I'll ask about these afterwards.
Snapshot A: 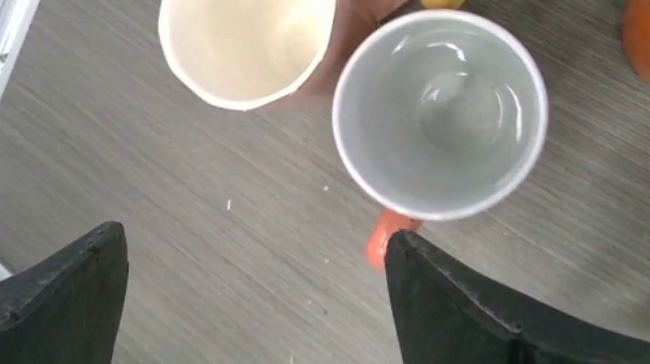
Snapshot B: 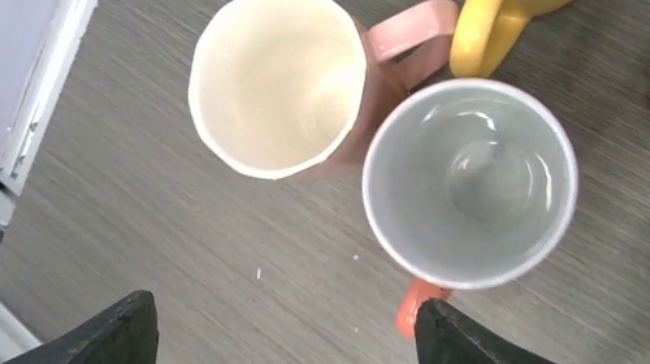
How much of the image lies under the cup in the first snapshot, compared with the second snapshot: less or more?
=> more
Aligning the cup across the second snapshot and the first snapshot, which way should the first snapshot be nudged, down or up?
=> down
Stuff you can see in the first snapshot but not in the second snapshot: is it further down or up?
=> down
